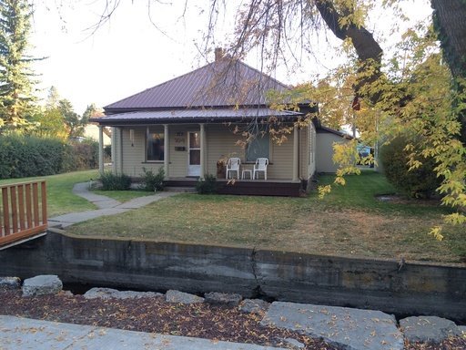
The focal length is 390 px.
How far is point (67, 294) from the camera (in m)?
5.477
